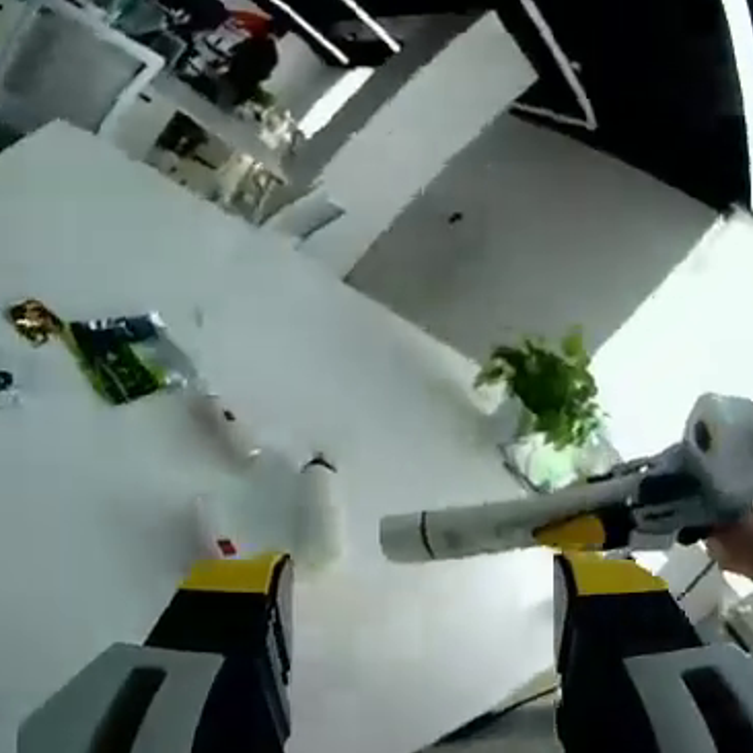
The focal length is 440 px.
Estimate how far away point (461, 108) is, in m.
2.706
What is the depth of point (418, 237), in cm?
366.3
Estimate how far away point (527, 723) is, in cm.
31.3
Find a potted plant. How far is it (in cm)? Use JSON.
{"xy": [548, 377], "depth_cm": 114.8}
